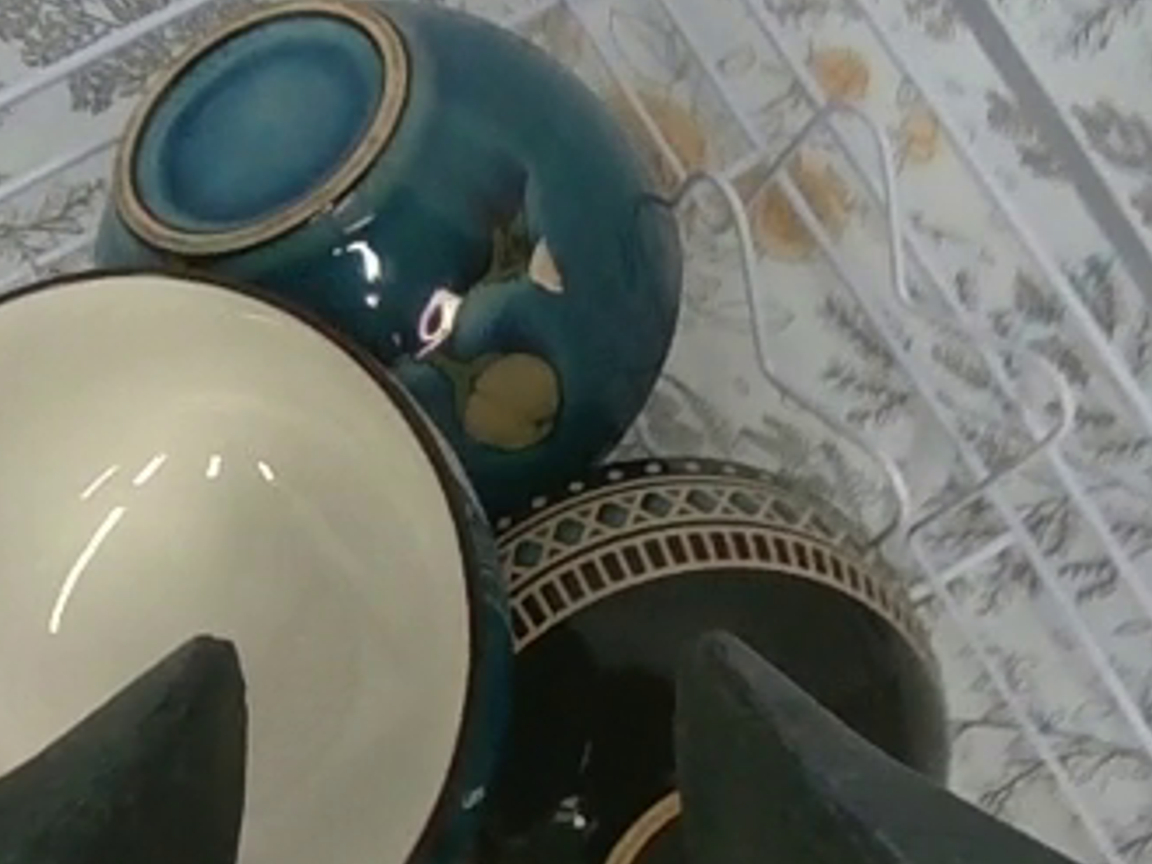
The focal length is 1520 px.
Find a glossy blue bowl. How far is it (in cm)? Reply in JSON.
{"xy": [386, 187], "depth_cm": 26.0}
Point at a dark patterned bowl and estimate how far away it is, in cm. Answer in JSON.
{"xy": [607, 711], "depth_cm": 24.8}
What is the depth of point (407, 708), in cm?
21.4
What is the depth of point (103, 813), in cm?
9.7
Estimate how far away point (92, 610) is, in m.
0.24
